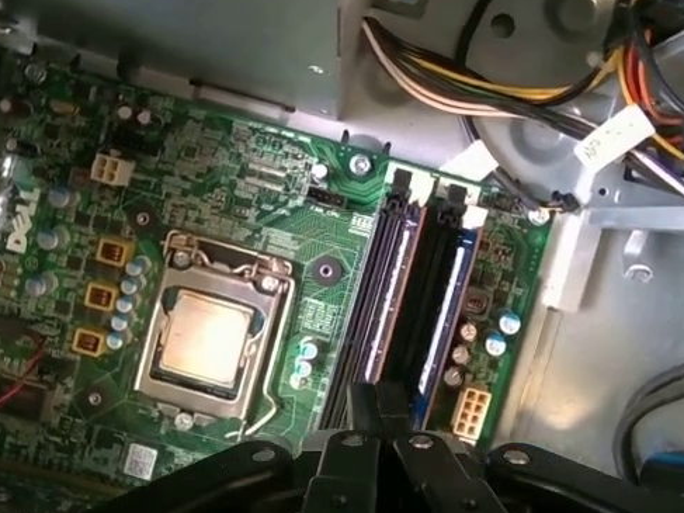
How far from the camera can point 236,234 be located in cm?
21.7

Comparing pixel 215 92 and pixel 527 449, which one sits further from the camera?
pixel 215 92

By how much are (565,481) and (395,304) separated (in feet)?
0.326

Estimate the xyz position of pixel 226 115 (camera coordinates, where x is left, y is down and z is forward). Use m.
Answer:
(0.045, -0.055, 0.214)

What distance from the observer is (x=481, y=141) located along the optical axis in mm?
217

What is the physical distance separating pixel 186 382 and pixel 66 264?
0.066m

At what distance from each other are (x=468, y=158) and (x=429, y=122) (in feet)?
0.071

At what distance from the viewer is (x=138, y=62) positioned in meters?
0.214

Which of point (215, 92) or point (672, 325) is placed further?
point (672, 325)

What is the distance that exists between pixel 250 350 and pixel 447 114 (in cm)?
12.2

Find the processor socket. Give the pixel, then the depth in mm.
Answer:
[207,336], 215 mm

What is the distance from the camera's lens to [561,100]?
0.210 metres

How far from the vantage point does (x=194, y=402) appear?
0.716 feet

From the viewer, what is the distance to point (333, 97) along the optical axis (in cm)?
17.8

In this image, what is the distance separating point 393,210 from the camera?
0.681ft

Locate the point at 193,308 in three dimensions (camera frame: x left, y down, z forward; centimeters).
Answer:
(5.8, 2.0, 21.4)

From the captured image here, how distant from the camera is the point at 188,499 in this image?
0.092 meters

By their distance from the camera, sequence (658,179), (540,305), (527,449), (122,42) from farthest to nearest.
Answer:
(540,305)
(658,179)
(122,42)
(527,449)
